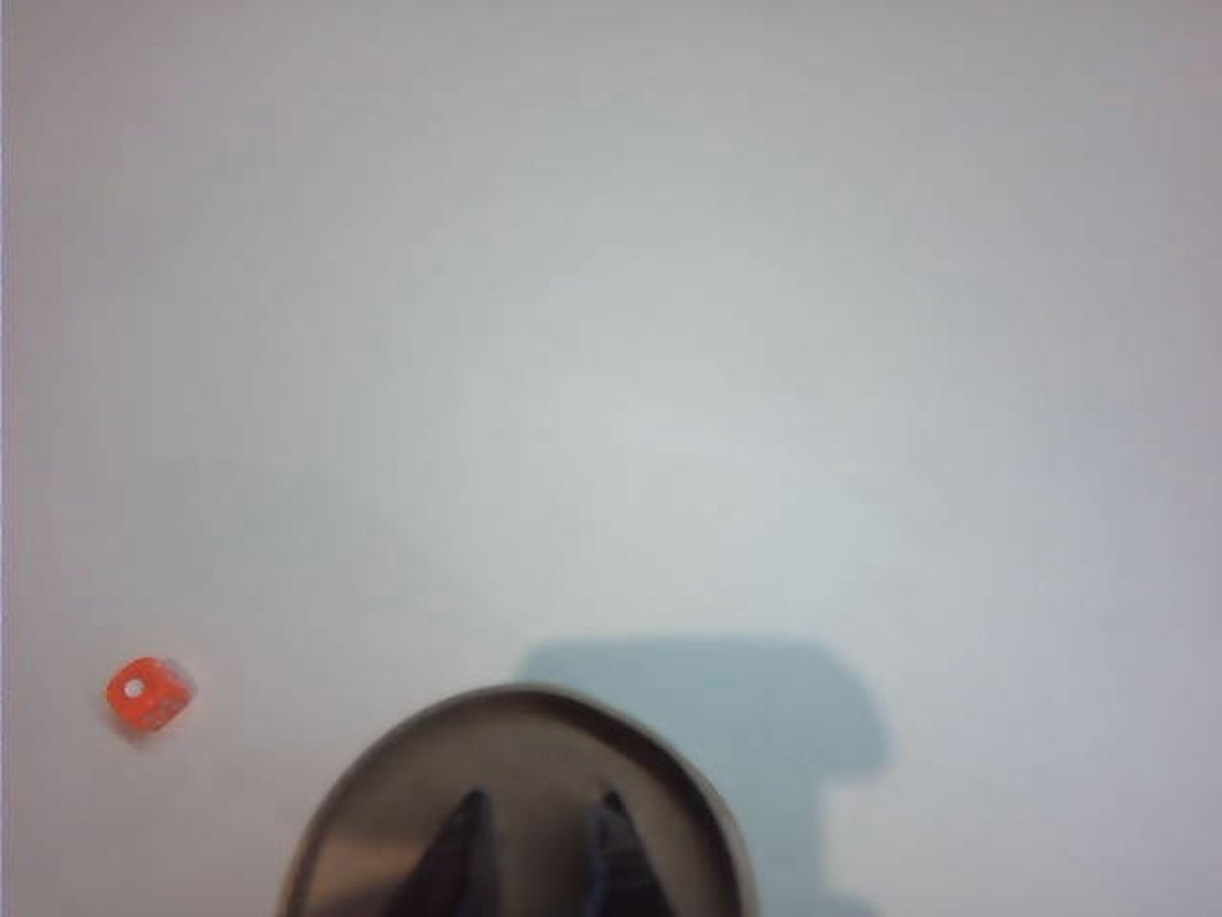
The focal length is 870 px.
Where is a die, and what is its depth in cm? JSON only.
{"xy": [147, 698], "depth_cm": 18.7}
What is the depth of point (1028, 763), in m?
0.191
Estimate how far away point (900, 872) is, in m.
0.182
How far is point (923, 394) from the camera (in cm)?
23.0
